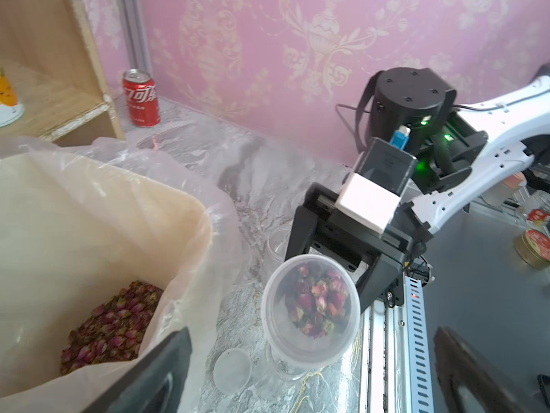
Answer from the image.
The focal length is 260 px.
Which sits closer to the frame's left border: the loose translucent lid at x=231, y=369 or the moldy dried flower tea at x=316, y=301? The loose translucent lid
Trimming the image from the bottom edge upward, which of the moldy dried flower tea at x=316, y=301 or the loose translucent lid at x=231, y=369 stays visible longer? The moldy dried flower tea
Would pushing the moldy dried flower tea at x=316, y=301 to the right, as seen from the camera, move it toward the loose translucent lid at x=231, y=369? No
